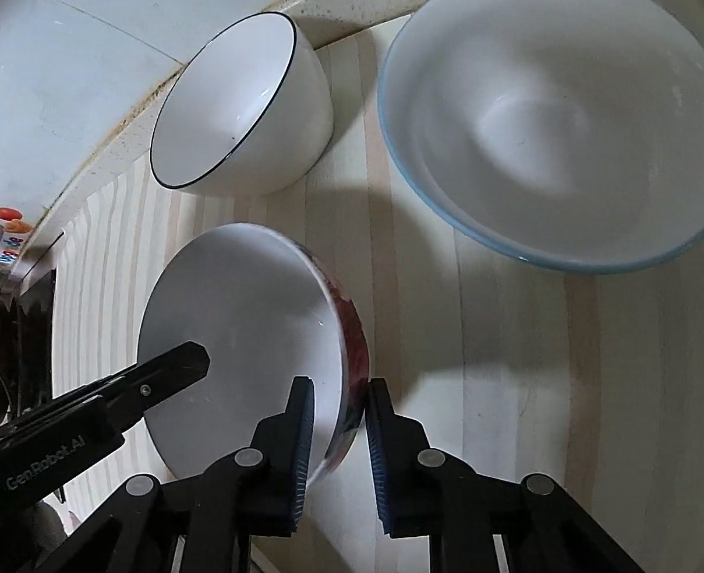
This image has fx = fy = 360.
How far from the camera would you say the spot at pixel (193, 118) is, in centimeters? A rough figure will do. 19 cm from the camera.
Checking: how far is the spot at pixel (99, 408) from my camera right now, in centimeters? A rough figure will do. About 11 cm from the camera.
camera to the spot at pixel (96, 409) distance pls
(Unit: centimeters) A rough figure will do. The spot at pixel (96, 409) sits about 10 cm away.
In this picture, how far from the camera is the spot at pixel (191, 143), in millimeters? Somewhere near 192 mm.
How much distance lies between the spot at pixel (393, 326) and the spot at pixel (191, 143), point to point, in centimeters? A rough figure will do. 16 cm or so.
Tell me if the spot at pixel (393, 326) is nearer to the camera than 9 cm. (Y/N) N.
